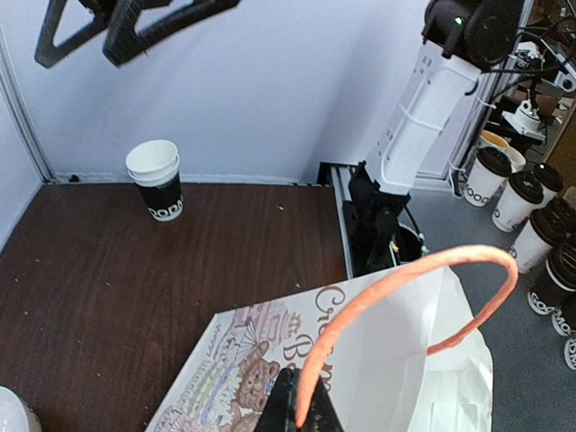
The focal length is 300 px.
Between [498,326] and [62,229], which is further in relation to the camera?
[62,229]

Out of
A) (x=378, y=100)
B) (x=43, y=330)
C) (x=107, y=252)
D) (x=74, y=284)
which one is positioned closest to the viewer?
(x=43, y=330)

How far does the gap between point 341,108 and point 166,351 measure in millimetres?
514

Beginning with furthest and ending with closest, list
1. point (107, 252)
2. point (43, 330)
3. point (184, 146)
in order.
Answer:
point (184, 146)
point (107, 252)
point (43, 330)

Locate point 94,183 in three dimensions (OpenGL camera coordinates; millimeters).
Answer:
(-453, 94, -573)

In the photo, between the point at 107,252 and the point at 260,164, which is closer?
the point at 107,252

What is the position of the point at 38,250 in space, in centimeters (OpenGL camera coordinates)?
(-50.0, -5.0, -44.0)

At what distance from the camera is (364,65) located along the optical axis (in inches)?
19.18

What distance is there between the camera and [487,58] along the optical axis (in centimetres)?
22.8

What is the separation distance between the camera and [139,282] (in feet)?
1.405

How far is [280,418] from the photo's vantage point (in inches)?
2.52

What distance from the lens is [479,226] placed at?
1.849 ft

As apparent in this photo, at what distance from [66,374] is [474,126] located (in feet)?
2.802

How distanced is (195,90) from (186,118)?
6.6 centimetres

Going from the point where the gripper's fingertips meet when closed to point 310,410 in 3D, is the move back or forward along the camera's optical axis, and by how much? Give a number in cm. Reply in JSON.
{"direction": "back", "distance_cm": 2.5}

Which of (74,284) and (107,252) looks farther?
(107,252)

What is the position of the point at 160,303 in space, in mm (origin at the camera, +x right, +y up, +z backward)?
(-201, -117, -410)

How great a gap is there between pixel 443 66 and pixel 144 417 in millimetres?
530

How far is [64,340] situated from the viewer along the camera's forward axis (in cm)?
34.2

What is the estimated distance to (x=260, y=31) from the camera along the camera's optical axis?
17.19 inches

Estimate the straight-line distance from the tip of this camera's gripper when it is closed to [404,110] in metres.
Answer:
0.317

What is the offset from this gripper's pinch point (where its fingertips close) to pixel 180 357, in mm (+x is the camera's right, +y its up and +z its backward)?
(-156, -124, -267)

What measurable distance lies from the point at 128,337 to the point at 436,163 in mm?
689

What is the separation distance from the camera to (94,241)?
469mm

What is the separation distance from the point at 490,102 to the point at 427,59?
33.7cm

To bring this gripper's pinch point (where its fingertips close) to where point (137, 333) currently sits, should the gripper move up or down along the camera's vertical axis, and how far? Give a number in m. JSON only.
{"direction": "down", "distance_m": 0.101}

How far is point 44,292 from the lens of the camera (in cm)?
38.7
